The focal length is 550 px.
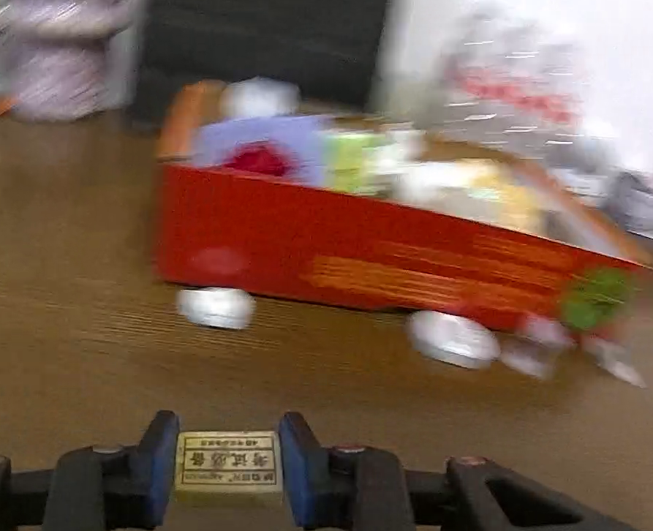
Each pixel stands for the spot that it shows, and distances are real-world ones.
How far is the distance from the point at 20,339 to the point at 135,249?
0.356 feet

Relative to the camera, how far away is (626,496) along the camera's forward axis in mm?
233

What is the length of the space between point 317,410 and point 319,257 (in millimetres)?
89

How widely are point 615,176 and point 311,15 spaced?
542 millimetres

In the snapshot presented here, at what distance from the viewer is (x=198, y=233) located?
0.908 ft

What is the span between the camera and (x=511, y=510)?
0.285 feet

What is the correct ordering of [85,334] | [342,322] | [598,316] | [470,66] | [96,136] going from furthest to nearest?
[470,66] > [96,136] > [598,316] > [342,322] > [85,334]

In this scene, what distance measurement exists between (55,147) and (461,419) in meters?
0.397

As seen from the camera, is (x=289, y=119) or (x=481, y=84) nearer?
(x=289, y=119)

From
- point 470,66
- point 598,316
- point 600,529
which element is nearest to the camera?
point 600,529

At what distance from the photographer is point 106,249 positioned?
0.306 m

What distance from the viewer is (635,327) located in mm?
420

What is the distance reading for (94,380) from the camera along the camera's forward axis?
0.694 ft

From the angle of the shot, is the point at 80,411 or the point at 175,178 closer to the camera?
the point at 80,411

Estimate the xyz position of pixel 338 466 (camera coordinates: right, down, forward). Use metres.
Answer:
(0.003, 0.040, 0.105)

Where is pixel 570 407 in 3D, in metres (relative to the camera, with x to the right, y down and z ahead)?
(0.145, 0.079, 0.288)

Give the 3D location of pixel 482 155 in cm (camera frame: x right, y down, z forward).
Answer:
(15.5, -10.7, 51.6)

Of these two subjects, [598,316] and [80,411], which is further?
[598,316]

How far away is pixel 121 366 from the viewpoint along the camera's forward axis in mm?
225

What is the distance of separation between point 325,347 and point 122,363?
104mm

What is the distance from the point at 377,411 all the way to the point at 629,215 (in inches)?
26.02

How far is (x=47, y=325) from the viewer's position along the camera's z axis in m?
0.232

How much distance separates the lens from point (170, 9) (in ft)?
1.558
